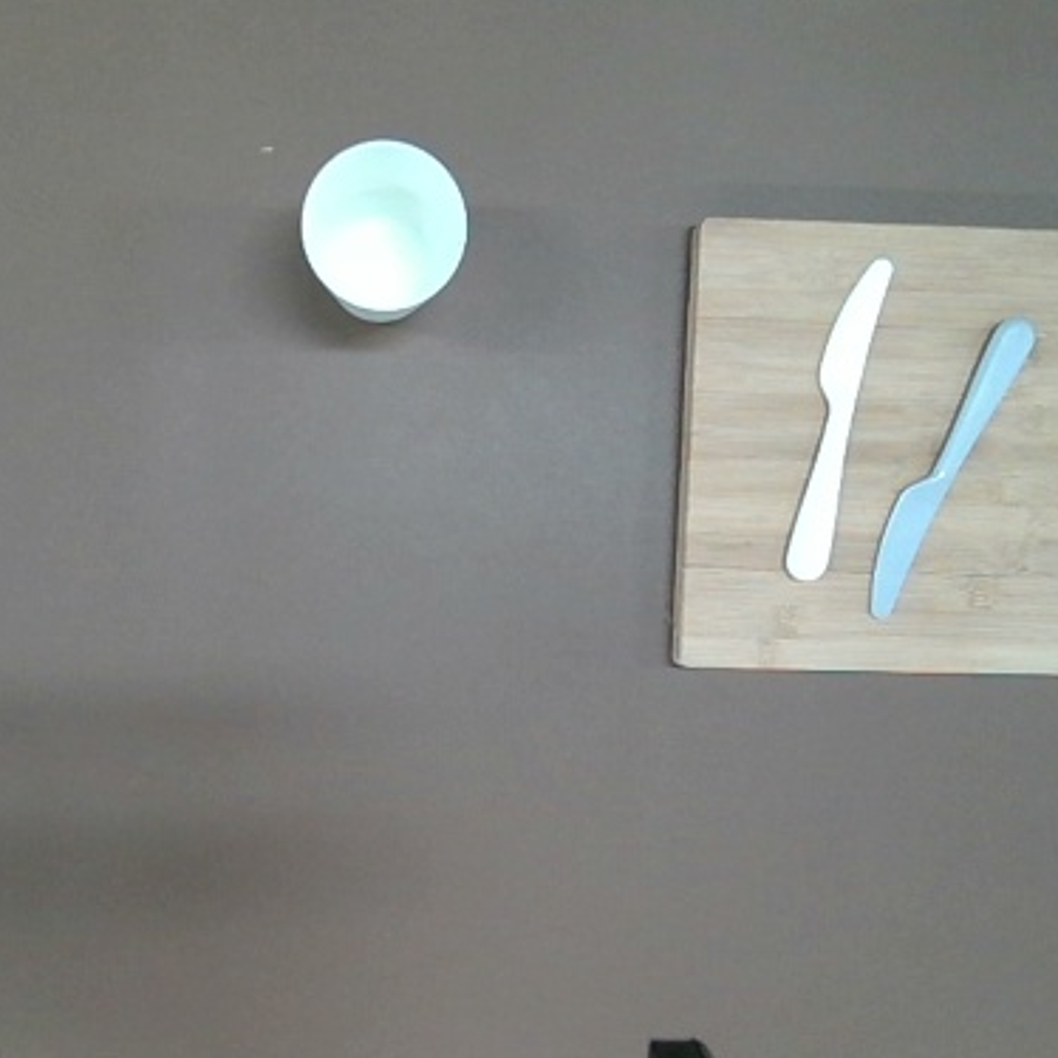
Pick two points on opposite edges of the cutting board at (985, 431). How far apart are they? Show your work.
Physical size: about 23.6 cm
Opposite edges: (977, 670), (993, 229)
Size in pixels = sqrt((993 - 977)^2 + (670 - 229)^2) = 441 px
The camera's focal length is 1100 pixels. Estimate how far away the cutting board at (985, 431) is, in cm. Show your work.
Distance from the camera = focal length * physical size / size in pixels = 1100 * 23.6 / 441 = 58.9 cm
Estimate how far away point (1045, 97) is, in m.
0.58
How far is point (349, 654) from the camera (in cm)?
60.4
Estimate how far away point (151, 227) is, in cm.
57.8
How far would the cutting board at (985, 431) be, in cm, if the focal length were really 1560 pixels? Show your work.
Distance from the camera = focal length * physical size / size in pixels = 1560 * 23.6 / 441 = 83.5 cm
